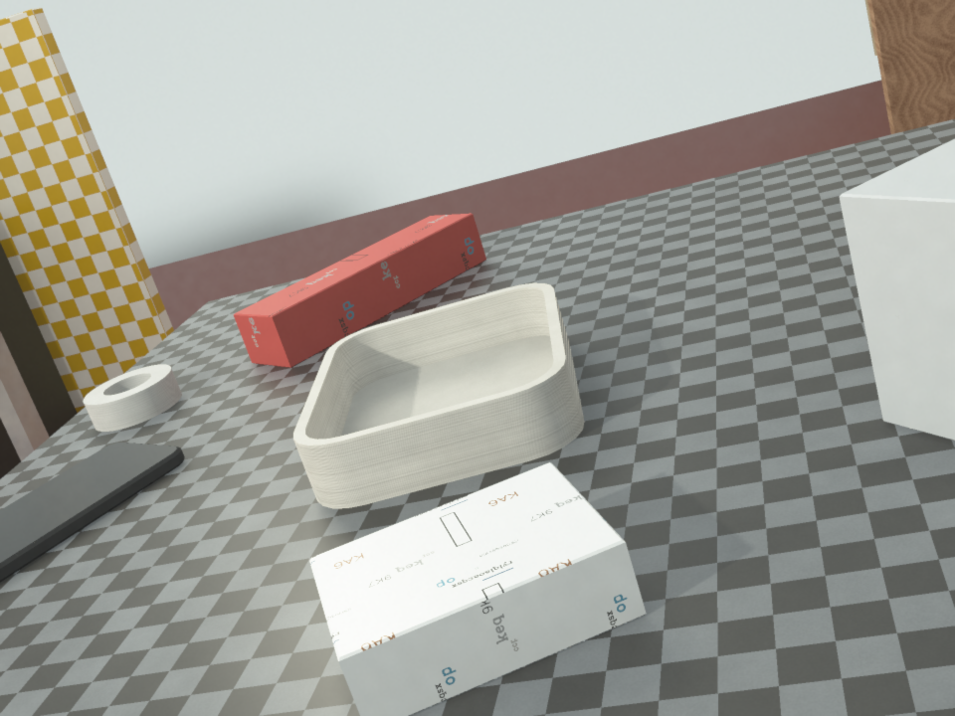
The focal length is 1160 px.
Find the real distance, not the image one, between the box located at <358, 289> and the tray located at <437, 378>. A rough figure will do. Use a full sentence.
The vector from the box located at <358, 289> to the tray located at <437, 378> has a length of 161 mm.

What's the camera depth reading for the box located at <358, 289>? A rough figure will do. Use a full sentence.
The box located at <358, 289> is at a depth of 768 mm.

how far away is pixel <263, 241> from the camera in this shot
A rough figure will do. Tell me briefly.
Pixel <263, 241> has a depth from the camera of 5613 mm.

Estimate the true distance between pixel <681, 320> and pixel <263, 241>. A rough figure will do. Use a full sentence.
Measured point to point, pixel <681, 320> and pixel <263, 241> are 5163 mm apart.

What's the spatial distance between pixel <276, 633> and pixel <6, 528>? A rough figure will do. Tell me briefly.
The Euclidean distance from pixel <276, 633> to pixel <6, 528> measures 236 mm.

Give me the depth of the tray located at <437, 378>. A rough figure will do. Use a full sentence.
The z-distance from the camera to the tray located at <437, 378> is 629 mm.

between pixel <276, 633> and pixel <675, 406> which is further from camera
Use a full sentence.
Given pixel <276, 633> and pixel <675, 406>, the farther one from the lens is pixel <675, 406>.

